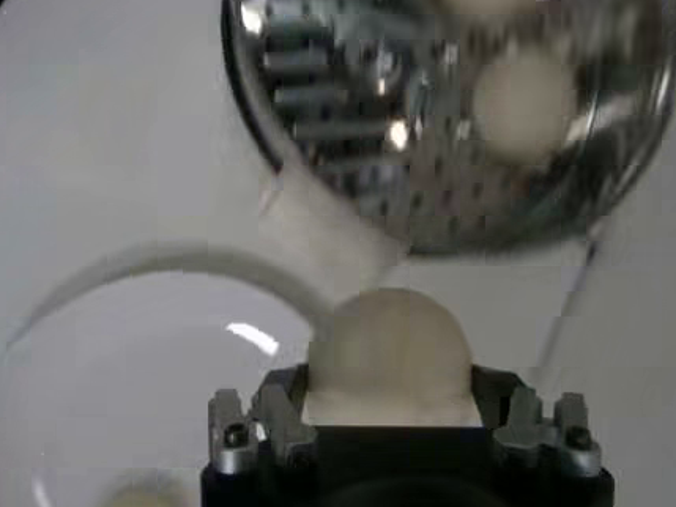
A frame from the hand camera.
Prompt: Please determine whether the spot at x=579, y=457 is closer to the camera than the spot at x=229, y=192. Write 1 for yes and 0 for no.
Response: 1

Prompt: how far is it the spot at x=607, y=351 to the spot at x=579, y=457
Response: 40.8 cm

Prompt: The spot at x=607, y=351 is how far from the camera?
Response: 49.6 cm

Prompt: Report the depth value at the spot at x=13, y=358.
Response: 43.3 cm

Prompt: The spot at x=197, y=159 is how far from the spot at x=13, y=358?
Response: 22.4 cm

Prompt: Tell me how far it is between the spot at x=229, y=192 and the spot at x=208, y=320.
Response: 11.8 cm

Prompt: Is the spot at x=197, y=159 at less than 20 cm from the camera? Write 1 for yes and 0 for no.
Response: 0

